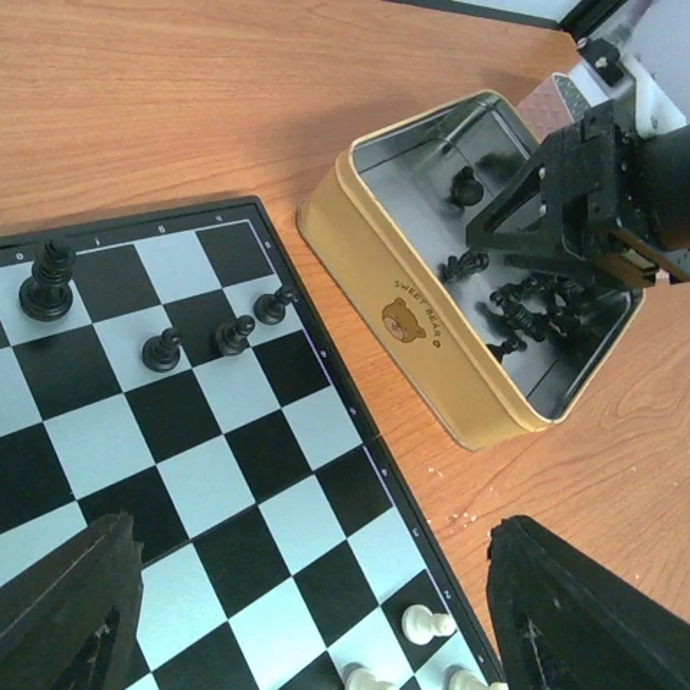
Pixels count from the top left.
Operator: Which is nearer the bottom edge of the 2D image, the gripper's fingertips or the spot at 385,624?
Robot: the spot at 385,624
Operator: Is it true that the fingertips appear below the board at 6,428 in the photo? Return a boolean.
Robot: true
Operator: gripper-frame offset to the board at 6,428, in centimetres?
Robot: left by 11.0 cm, down by 3.9 cm, forward by 9.6 cm
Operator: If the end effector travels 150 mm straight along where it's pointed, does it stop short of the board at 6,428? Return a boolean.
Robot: false
